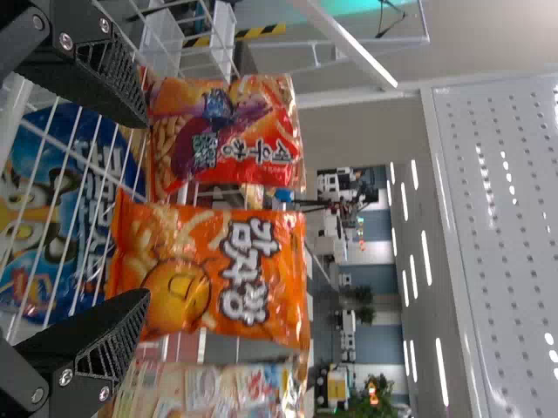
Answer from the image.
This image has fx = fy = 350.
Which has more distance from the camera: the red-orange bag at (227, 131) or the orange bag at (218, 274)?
the red-orange bag

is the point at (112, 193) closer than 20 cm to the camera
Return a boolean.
false

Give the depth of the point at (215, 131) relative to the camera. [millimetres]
404 mm

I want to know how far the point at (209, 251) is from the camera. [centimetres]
35.4 cm

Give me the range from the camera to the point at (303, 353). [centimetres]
36.3 cm

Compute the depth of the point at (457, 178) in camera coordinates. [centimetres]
41.1 cm

